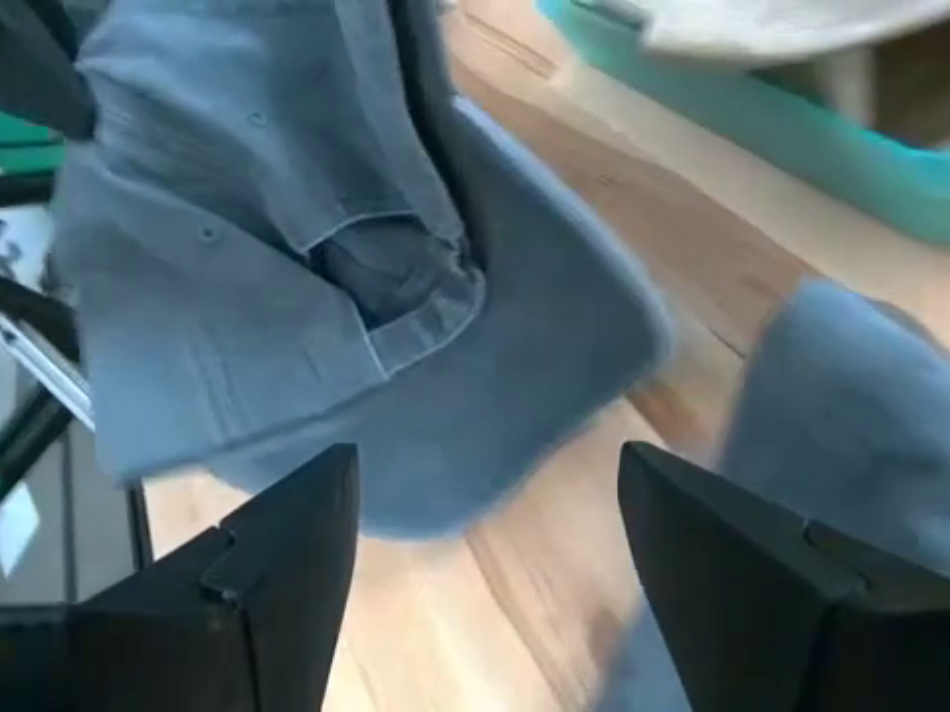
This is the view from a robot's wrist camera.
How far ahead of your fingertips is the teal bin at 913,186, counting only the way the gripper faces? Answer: Roughly 11 centimeters.
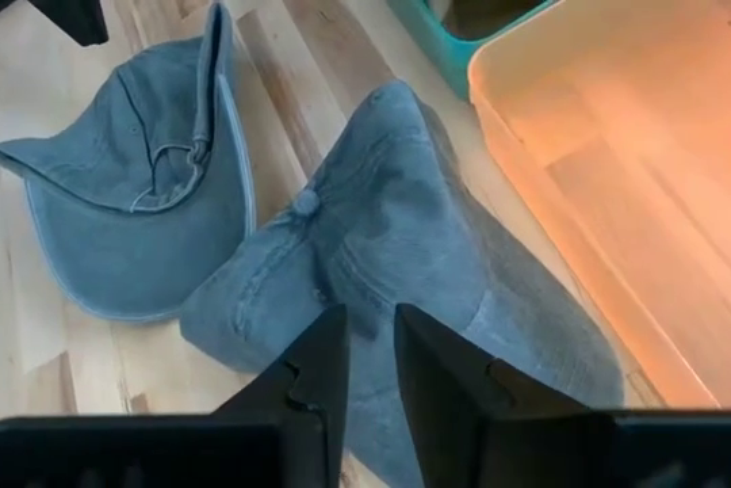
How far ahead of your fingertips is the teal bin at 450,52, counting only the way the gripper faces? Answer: Roughly 16 centimeters.
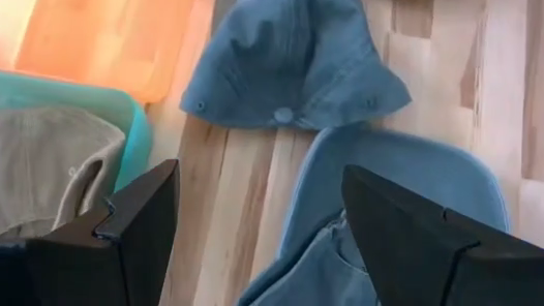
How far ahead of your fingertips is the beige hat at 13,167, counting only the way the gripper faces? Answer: Roughly 17 centimeters.
